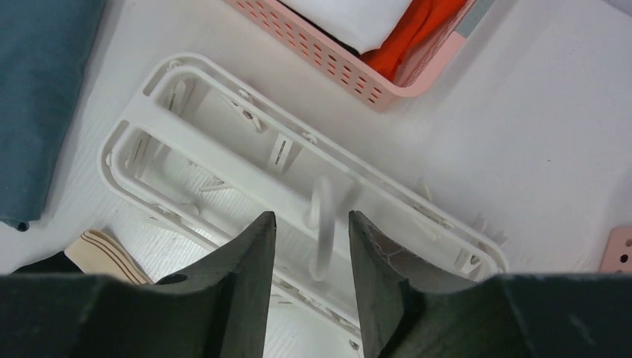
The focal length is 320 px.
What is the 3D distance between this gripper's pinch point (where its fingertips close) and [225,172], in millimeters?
138

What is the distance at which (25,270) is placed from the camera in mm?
294

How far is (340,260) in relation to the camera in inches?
11.60

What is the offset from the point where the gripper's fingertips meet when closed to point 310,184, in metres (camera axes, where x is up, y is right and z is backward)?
(0.013, -0.002, -0.157)

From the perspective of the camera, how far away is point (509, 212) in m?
0.306

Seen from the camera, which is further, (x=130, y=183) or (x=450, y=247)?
(x=450, y=247)

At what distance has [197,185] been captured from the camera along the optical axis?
0.306 m

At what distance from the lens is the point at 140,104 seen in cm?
26.5

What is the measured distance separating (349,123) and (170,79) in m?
0.163

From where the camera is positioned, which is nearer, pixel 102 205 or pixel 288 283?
pixel 288 283

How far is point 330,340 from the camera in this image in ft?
0.975

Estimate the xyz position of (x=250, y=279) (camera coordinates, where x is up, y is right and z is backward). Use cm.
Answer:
(-2.7, -1.8, -8.9)

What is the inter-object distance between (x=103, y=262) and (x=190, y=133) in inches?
5.84

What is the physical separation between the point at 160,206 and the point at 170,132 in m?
0.064

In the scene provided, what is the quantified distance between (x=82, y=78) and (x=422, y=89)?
0.308 m

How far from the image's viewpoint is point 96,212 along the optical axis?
0.995 feet

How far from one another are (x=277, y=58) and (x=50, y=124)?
0.701 feet

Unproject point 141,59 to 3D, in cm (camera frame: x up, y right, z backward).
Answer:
(11.8, -17.0, -31.3)

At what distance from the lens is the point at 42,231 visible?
302mm

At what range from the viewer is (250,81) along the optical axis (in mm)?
313

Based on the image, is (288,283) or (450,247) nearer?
(288,283)

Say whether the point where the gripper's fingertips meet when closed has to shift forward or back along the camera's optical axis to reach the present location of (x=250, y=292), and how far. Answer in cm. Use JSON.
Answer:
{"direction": "back", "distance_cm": 6.1}

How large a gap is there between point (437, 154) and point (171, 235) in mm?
264

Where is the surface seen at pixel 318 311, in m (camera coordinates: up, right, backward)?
(-0.111, 0.004, -0.272)

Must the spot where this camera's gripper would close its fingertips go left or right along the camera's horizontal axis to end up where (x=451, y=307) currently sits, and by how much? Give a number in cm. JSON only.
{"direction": "right", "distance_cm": 2.0}
